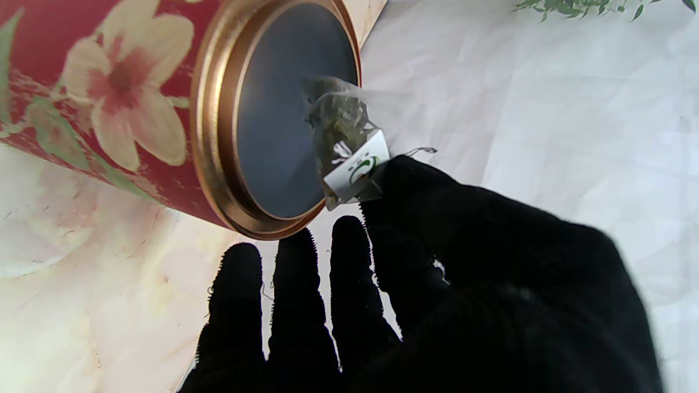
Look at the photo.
Q: Depth comparison between point column 653, row 156 and point column 117, row 362: which is farther?
A: point column 653, row 156
Q: Depth of point column 154, row 140 from the viewer? Say it as you would aloud.
A: eight centimetres
Q: camera to point column 36, row 63 distance pls
Say it as you would aloud.
A: ten centimetres
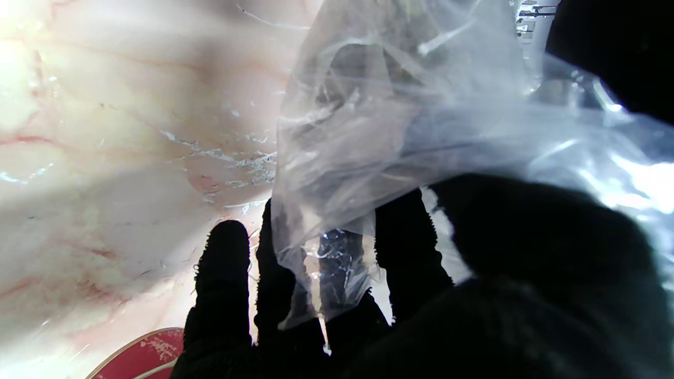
Q: Depth comparison between point column 110, row 350 and point column 235, row 129: which is farther?
A: point column 235, row 129
Q: Depth of point column 243, row 69 from the viewer? Say it as you would aloud.
A: twenty-three centimetres
Q: camera to point column 16, row 135 distance pls
Say it as you would aloud.
A: twelve centimetres
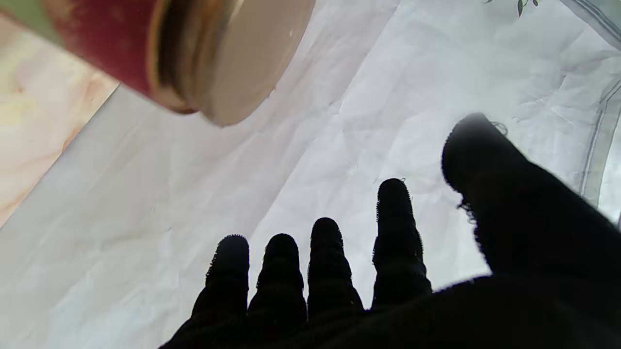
Q: Depth comparison between point column 305, row 57 and point column 182, row 157: which is farther?
A: point column 305, row 57
Q: Depth of point column 358, row 84 from the viewer? Say it as you would aloud.
A: forty centimetres
Q: camera to point column 547, row 154 distance pls
Say it as you would aloud.
A: forty-four centimetres
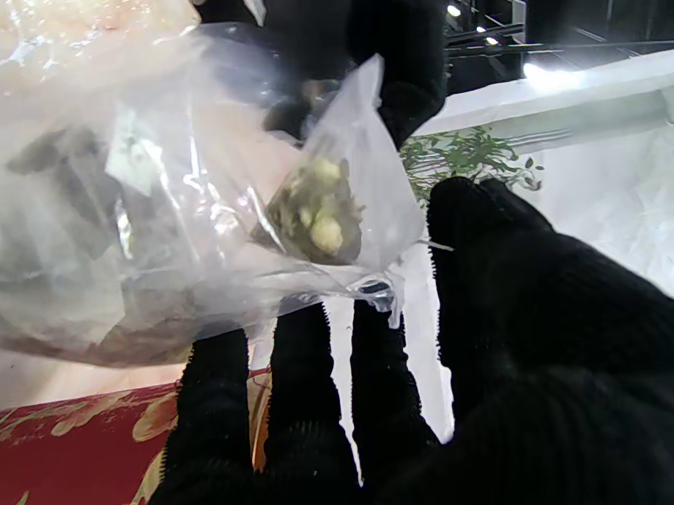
Q: Depth comparison between point column 658, row 204 and point column 601, row 72: which is farther?
A: point column 601, row 72
Q: Depth of point column 615, row 9 from the viewer? Say it as you would aloud.
A: two hundred centimetres
Q: camera to point column 571, row 88 distance pls
Say it as you would aloud.
A: eighty-one centimetres
